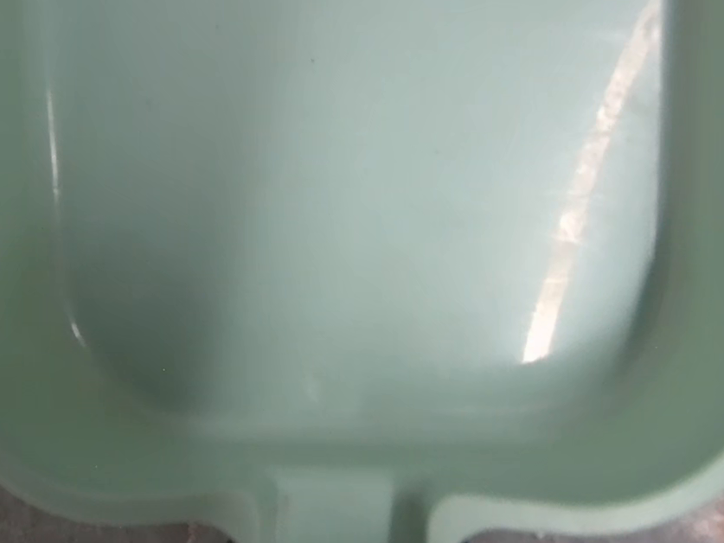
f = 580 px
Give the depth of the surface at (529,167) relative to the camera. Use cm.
About 11.3 cm.

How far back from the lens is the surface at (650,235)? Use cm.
11.3 cm.

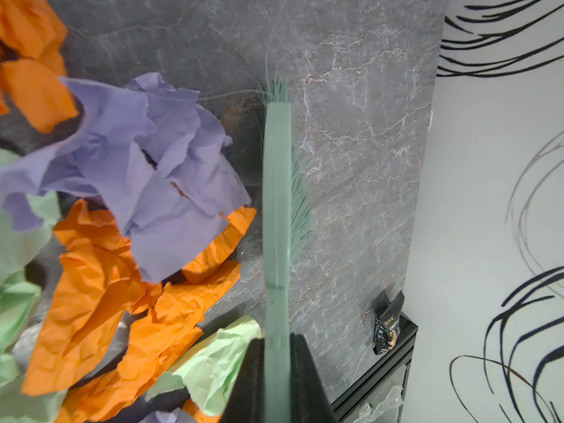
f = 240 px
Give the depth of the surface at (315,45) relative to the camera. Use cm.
About 17.2 cm.

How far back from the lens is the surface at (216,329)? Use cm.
18.5 cm.

